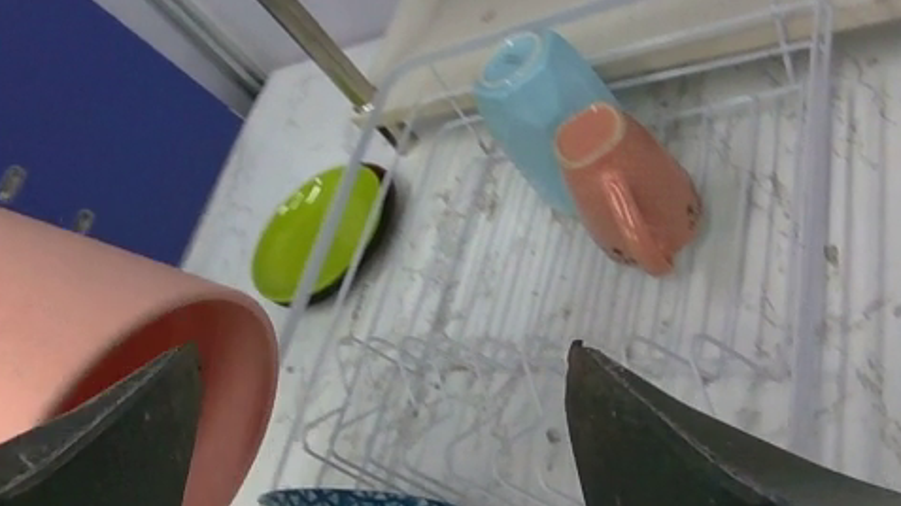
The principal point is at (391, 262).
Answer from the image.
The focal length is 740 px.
> Taking the camera as the origin, where is the light blue cup? Express it as x, y, z in inches along x right, y down, z forward.
[3.4, -4.3, 17.6]
> Using a camera-centered coordinate system with x right, y down, z forward, where is the terracotta mug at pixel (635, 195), in inches?
[5.3, -1.5, 16.1]
